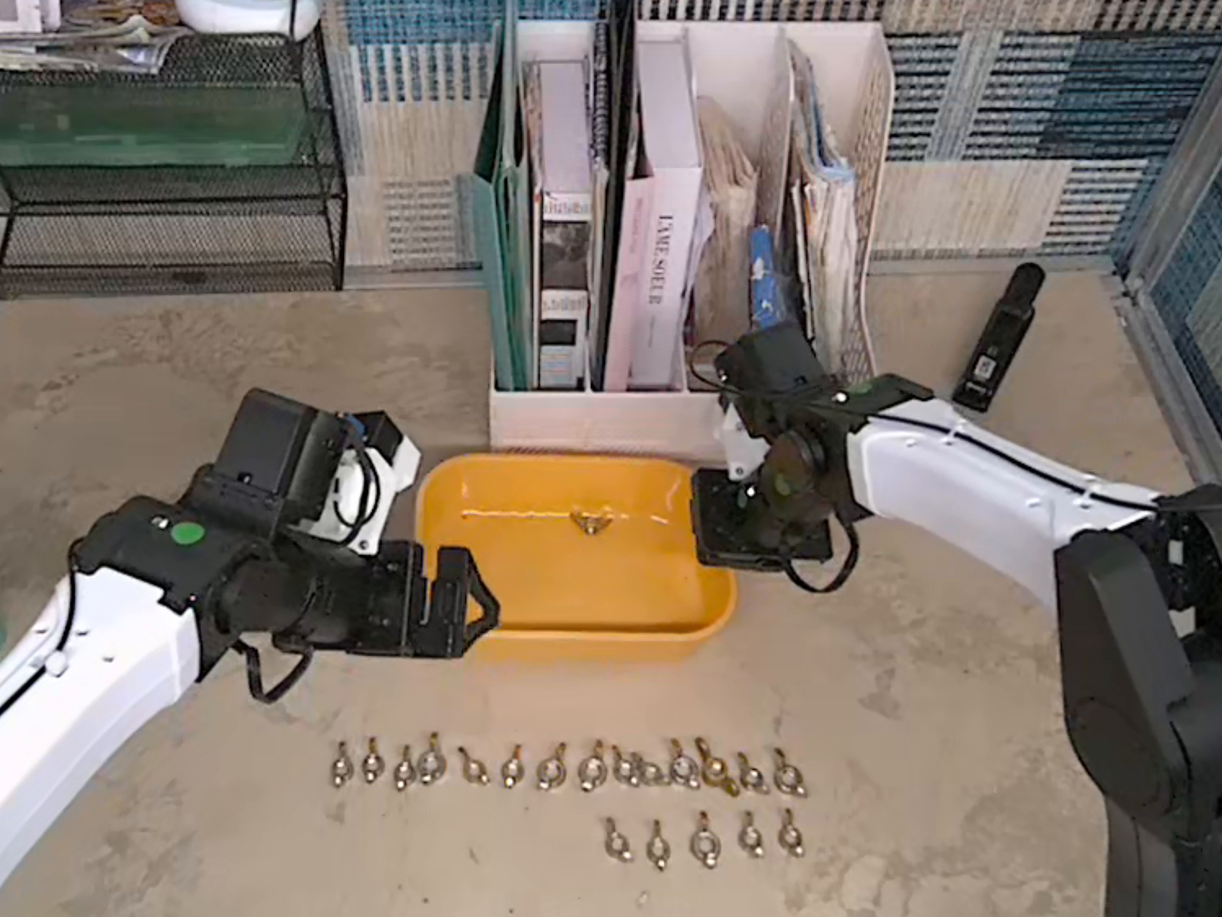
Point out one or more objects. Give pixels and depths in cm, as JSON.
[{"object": "yellow oval storage tray", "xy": [589, 542], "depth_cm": 103.5}, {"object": "green folder", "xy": [503, 181], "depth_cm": 86.5}, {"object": "blue booklet", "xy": [762, 247], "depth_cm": 101.4}, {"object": "white perforated file organizer", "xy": [694, 191], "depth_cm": 94.4}, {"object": "black stapler", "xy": [1005, 333], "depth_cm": 113.8}, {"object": "black wire mesh shelf", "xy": [216, 163], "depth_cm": 94.7}]
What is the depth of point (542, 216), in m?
0.943
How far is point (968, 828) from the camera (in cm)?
88.6
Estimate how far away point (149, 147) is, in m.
0.957
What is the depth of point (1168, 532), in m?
0.568
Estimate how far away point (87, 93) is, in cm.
109.2
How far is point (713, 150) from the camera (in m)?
1.051
